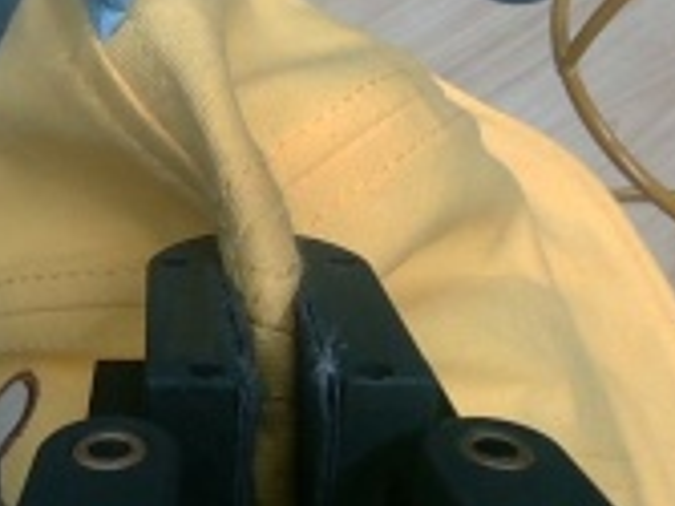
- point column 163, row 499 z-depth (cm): 6.6
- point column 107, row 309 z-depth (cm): 12.6
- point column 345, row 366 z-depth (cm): 8.2
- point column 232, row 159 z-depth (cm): 9.9
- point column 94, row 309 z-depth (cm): 12.7
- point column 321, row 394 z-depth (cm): 8.2
